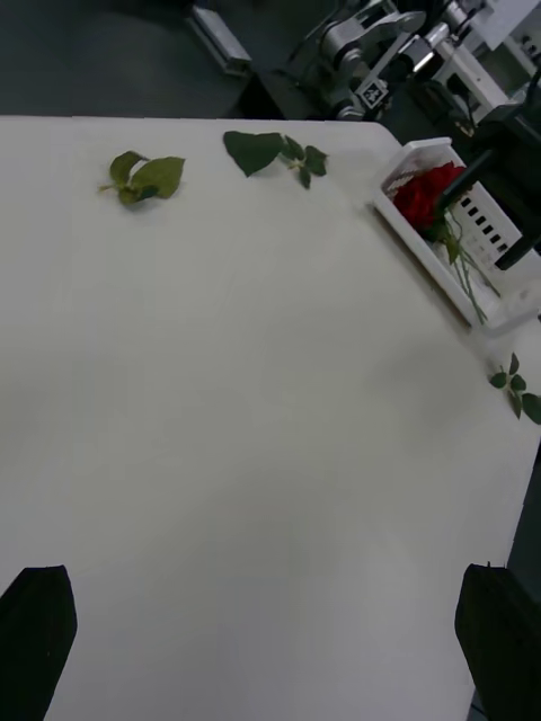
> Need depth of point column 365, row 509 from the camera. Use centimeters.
about 45.7 cm
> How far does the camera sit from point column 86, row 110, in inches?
about 67.9 in
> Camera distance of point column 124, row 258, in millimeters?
about 434 mm
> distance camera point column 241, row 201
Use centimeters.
about 59.4 cm
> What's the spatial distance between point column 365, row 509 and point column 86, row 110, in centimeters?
about 189.1 cm
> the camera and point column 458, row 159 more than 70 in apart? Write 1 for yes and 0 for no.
0
